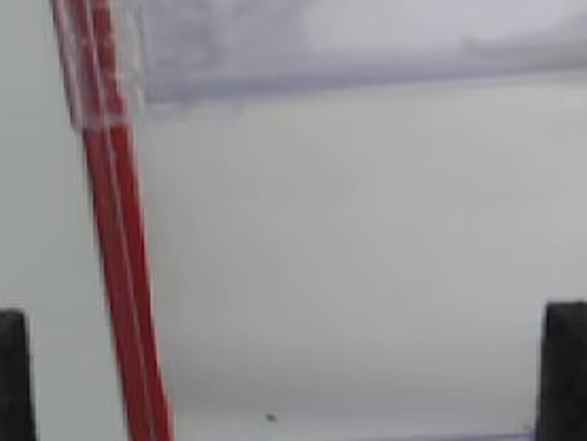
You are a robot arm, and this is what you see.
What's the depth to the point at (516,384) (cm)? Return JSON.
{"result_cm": 26.9}

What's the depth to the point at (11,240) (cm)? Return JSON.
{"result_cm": 24.6}

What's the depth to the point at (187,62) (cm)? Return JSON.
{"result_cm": 22.7}

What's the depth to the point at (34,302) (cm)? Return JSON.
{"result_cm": 25.4}

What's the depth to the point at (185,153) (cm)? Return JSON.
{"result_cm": 23.7}

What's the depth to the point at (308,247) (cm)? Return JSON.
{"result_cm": 24.9}

